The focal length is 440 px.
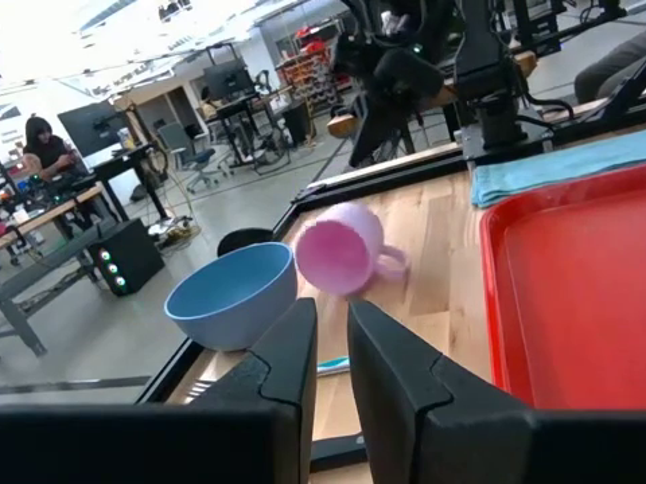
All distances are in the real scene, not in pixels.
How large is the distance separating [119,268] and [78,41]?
124.46 inches

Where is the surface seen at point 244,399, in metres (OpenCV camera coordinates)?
(-0.011, 0.022, 0.060)

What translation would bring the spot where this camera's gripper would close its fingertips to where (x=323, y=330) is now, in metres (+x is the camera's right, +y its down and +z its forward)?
(-0.004, 0.070, 0.334)

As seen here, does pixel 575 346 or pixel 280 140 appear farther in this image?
pixel 280 140

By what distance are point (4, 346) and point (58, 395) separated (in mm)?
1470

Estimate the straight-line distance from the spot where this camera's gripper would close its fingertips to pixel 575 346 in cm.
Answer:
26.7

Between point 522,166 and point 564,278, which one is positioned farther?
point 522,166

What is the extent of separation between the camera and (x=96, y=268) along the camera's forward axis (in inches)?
147.69

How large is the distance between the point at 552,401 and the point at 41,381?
10.072 feet

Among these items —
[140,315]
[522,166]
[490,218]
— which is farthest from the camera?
[140,315]

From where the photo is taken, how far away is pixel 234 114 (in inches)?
211.35

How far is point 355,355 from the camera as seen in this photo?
93 mm

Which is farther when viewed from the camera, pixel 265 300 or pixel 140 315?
pixel 140 315

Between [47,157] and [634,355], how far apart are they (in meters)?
4.061

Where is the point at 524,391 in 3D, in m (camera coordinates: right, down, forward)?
(0.127, 0.095, 0.282)

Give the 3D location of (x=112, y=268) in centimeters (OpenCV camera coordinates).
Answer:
(-167.0, 20.8, 334.5)

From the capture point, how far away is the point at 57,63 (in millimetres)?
4778

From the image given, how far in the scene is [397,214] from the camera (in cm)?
64.6

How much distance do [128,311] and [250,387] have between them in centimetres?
338.2

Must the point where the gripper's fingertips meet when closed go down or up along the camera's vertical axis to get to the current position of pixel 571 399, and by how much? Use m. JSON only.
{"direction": "down", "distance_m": 0.077}

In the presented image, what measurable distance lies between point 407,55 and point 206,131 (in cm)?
559.7

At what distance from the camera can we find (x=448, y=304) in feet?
1.336

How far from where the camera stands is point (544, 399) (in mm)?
278

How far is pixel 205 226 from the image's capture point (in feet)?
13.620

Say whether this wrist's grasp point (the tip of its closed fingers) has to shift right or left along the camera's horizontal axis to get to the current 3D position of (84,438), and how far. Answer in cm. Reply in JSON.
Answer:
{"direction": "left", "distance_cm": 2.3}

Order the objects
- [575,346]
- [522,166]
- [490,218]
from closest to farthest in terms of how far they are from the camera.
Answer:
[575,346]
[490,218]
[522,166]

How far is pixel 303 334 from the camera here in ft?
0.273
